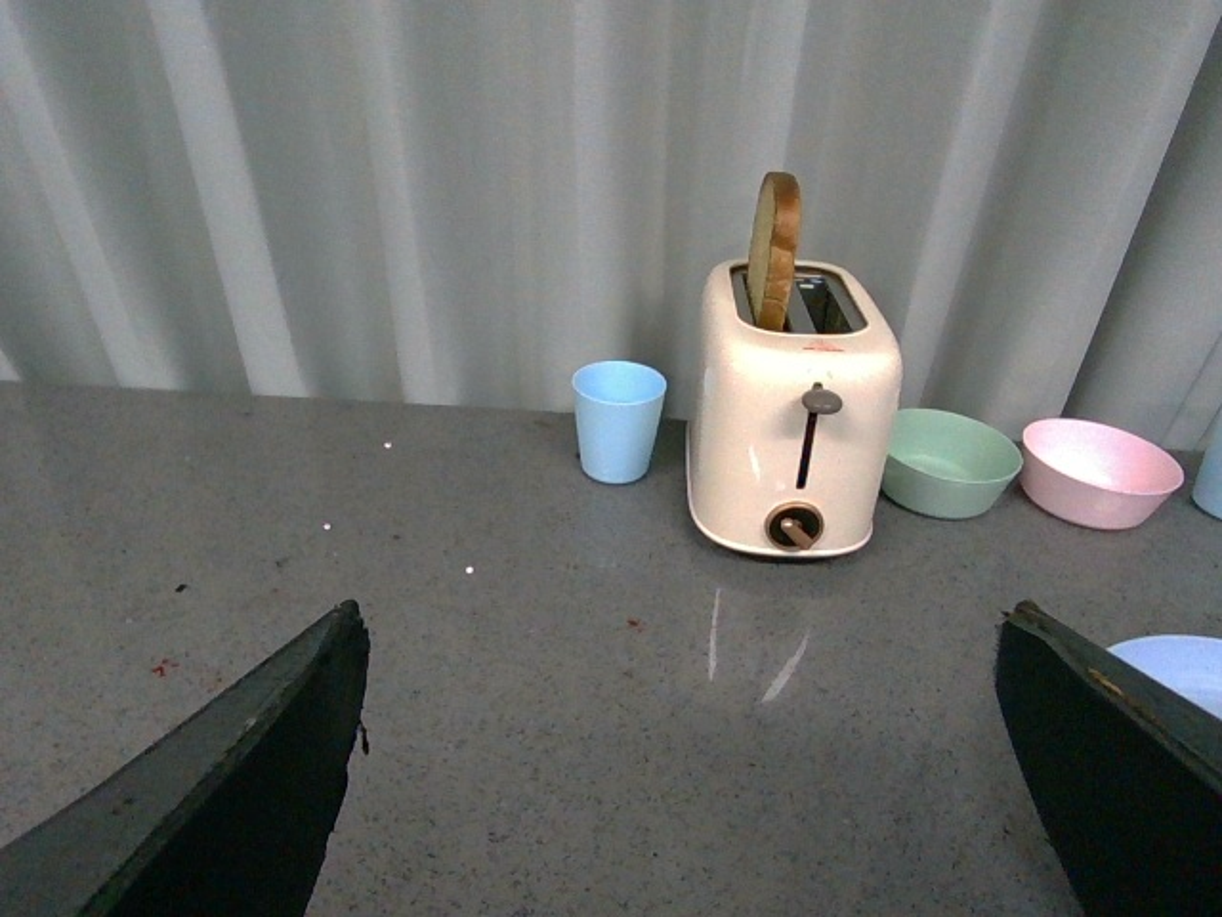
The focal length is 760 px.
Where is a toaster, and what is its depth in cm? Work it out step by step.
Pixel: (795, 402)
Edge pixels: (697, 398), (892, 420)
Size in the image = √((892 − 697)² + (420 − 398)²) = 196 px
Real size ≈ 13.1 cm
Distance = focal length × real size ÷ size in the image = 760 × 13.1 ÷ 196 = 50.8 cm
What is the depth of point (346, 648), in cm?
9.2
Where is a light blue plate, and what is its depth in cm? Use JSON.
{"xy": [1186, 663], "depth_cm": 44.3}
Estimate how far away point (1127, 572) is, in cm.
56.3
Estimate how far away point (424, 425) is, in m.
0.73
